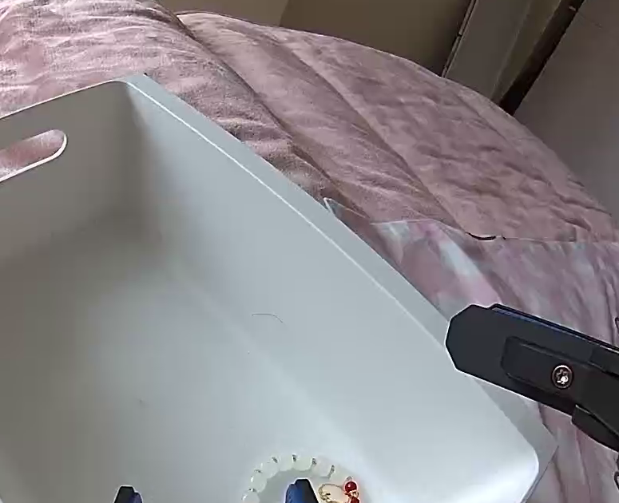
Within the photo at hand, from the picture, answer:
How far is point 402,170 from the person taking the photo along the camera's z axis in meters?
0.565

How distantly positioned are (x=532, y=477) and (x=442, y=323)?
0.071 m

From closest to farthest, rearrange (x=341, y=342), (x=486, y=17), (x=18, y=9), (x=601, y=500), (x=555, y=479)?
(x=341, y=342), (x=555, y=479), (x=601, y=500), (x=18, y=9), (x=486, y=17)

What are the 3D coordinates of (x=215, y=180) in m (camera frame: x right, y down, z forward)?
(-0.046, -0.037, 0.243)

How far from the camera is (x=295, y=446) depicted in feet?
0.790

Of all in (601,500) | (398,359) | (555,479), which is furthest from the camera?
(601,500)

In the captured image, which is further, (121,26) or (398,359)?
(121,26)

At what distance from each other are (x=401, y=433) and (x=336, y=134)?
384 millimetres

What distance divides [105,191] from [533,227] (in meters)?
0.597

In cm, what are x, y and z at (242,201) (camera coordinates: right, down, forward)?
(-3.1, -2.4, 23.5)

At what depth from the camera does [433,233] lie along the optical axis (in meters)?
0.442

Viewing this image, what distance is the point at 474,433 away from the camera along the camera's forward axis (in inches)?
7.26

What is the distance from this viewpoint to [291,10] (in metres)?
1.485

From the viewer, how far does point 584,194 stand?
99.3 centimetres

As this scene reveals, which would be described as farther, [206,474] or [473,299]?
[473,299]

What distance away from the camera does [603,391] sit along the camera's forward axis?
3.52 inches

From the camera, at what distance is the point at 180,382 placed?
0.810 ft

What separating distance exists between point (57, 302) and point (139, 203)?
8.3 cm

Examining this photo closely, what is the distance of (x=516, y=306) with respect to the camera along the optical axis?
1.535 feet

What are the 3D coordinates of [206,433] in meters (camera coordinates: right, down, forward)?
(-0.051, 0.092, 0.231)

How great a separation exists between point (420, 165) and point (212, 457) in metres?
0.507

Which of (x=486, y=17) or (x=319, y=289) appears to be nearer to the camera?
(x=319, y=289)

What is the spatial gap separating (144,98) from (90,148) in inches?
1.88
